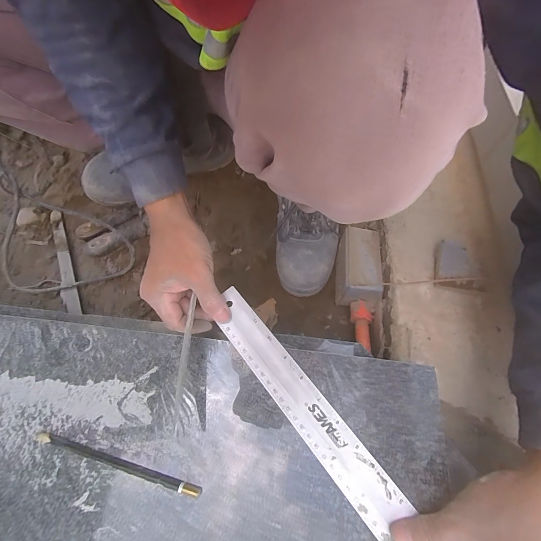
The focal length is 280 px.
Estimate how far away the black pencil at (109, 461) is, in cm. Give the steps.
Edges: (37, 435), (201, 494)
Actual size across the view ≈ 15.8 cm
Apparent size = √((201 − 37)² + (494 − 435)²) = 174 px
Depth = focal length × actual size / apparent size = 280 × 15.8 / 174 = 25.4 cm
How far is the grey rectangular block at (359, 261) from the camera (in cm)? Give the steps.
Edges: (349, 225), (348, 305)
Actual size across the view ≈ 13.3 cm
Apparent size = √((349 − 348)² + (305 − 225)²) = 80 px
Depth = focal length × actual size / apparent size = 280 × 13.3 / 80 = 46.5 cm
